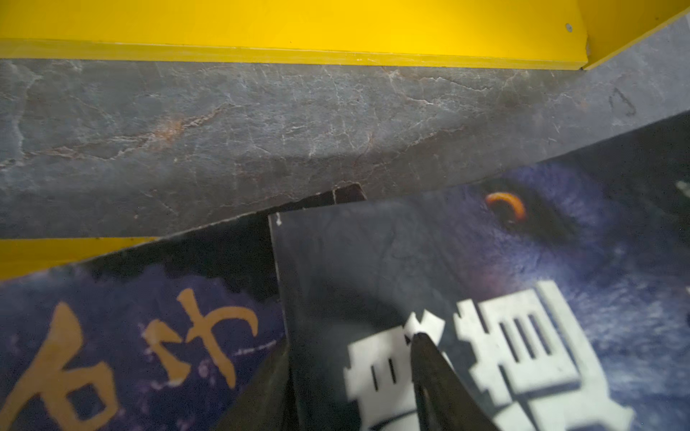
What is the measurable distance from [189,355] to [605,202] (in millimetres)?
195

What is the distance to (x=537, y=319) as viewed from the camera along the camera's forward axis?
0.101 meters

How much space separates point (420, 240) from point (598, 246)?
90mm

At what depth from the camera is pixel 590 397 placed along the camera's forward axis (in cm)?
9.5

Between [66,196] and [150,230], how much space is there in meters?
0.039

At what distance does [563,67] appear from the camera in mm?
254

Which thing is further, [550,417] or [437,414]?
[550,417]

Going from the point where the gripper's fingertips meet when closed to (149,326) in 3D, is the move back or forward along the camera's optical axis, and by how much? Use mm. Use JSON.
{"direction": "back", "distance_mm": 18}

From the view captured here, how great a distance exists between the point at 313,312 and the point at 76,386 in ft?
0.226

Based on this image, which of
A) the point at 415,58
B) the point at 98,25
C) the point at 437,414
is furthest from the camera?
the point at 415,58

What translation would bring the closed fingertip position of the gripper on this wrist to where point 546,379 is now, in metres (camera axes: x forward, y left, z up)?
(0.001, -0.078, -0.010)

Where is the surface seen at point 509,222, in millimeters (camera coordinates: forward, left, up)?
(112, -74, -4)

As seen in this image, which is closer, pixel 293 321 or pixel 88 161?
pixel 293 321

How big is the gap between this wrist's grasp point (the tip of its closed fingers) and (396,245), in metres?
0.043

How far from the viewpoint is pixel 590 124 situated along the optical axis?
10.26 inches

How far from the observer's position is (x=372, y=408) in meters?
0.080

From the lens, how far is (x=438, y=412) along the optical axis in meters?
0.066

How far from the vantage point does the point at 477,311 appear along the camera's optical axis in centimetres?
9.7

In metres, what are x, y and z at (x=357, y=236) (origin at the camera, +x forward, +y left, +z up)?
(0.099, -0.003, -0.009)

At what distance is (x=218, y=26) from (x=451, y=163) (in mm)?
182

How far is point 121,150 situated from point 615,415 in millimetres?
254

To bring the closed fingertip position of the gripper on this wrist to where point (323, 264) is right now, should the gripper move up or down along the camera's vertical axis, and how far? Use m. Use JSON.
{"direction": "up", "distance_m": 0.032}

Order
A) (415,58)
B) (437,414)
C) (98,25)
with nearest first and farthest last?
(437,414), (98,25), (415,58)

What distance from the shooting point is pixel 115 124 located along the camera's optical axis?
13.2 centimetres

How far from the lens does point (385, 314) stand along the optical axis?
9.1 centimetres

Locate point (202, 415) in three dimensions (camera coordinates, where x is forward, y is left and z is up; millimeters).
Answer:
(77, 47, -61)

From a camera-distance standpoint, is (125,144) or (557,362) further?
(125,144)
